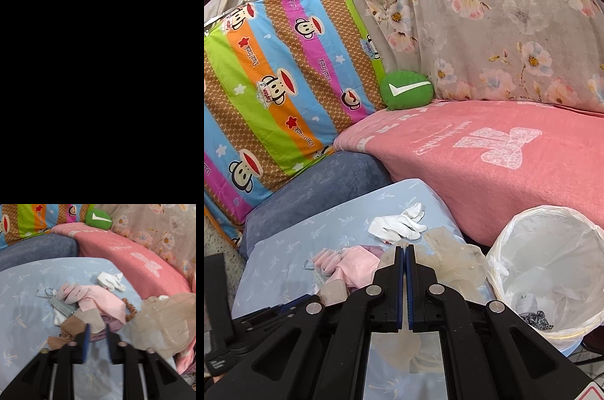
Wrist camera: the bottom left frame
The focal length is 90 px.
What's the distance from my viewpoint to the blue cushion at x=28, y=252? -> 36.5cm
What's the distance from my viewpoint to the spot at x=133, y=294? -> 32.0cm
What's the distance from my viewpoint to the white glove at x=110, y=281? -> 29.6cm
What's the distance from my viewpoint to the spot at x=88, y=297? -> 19.6cm
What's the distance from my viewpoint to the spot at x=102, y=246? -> 47.9cm
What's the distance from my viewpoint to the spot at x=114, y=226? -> 87.2cm
